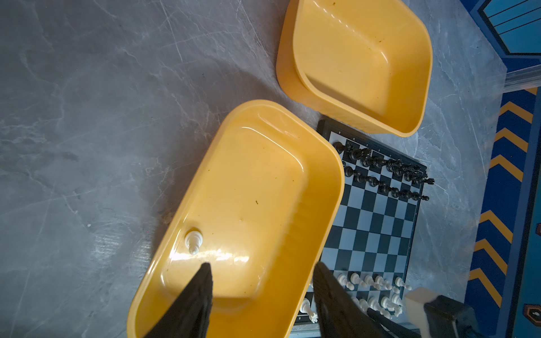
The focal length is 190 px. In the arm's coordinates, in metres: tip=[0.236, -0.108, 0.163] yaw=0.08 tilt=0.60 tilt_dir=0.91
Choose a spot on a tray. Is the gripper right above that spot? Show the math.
Tray: pixel (337, 181)
Spot straight below the gripper: (210, 206)
Offset right in the picture ~ 0.144 m
Offset up in the picture ~ 0.027 m
Picture right, in the arm's axes = (cos(yaw), sin(yaw)) = (cos(0.08), sin(0.08)) = (0.997, 0.080)
Picture up, in the arm's axes = (-sin(yaw), cos(yaw)) = (-0.080, 0.997)
Move = offset right * picture right + offset up * picture up = 0.144 * (0.997, 0.080) + 0.027 * (-0.080, 0.997) = (0.141, 0.038) m
Target = tip + move = (0.236, -0.108) + (0.141, 0.038) = (0.377, -0.070) m
Distance to move = sqrt(0.141**2 + 0.038**2) = 0.146 m
Lined up (within 0.02 m)? 0.146 >= 0.02, so no
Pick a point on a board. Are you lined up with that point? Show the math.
Board: pixel (372, 222)
Spot straight below the gripper: (210, 206)
Offset right in the picture ~ 0.274 m
Offset up in the picture ~ -0.053 m
Picture right, in the arm's axes = (cos(yaw), sin(yaw)) = (cos(0.08), sin(0.08)) = (0.997, 0.080)
Picture up, in the arm's axes = (-sin(yaw), cos(yaw)) = (-0.080, 0.997)
Move = offset right * picture right + offset up * picture up = 0.274 * (0.997, 0.080) + (-0.053) * (-0.080, 0.997) = (0.277, -0.031) m
Target = tip + move = (0.236, -0.108) + (0.277, -0.031) = (0.513, -0.139) m
Distance to move = sqrt(0.277**2 + (-0.031)**2) = 0.279 m
Lined up (within 0.02 m)? 0.279 >= 0.02, so no
